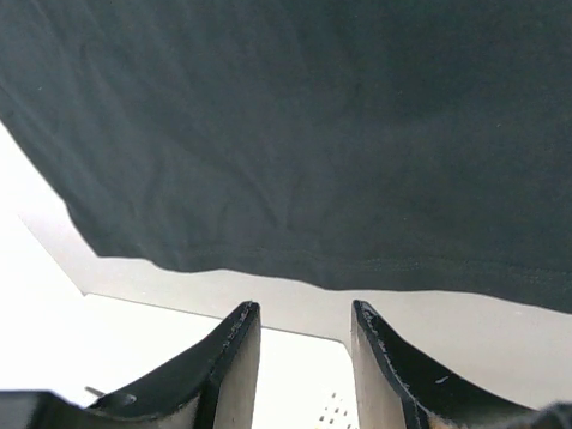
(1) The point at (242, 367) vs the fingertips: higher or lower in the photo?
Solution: lower
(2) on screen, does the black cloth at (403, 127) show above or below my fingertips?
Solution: above
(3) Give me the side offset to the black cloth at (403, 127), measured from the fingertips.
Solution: 0.039 m right
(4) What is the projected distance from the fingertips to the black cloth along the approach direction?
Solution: ~0.076 m
